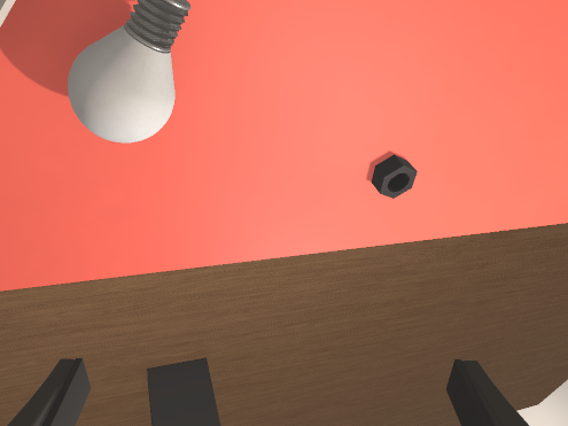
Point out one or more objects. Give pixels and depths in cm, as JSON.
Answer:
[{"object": "nut", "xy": [396, 183], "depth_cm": 39.5}, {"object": "bulb", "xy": [131, 70], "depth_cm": 21.1}]

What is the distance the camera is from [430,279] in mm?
2495

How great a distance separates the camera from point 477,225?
0.500 metres

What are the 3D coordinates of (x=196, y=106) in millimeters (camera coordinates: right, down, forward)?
(-59, -72, 289)

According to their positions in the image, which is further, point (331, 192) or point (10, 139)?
point (331, 192)

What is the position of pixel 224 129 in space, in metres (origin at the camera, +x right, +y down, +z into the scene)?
(-0.043, -0.060, 0.308)

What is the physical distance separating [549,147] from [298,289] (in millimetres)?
1774

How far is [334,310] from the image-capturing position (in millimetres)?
2392

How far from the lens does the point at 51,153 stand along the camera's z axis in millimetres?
277

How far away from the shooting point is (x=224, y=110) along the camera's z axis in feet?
0.977

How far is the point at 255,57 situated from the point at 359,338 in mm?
2629

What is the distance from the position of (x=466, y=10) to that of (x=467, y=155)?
144 mm

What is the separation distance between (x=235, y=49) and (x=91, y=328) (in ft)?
6.157

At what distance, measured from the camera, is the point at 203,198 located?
344mm

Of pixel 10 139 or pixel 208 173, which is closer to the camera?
pixel 10 139

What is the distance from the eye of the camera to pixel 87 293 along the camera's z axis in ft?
5.574

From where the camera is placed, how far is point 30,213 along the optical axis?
0.302 m
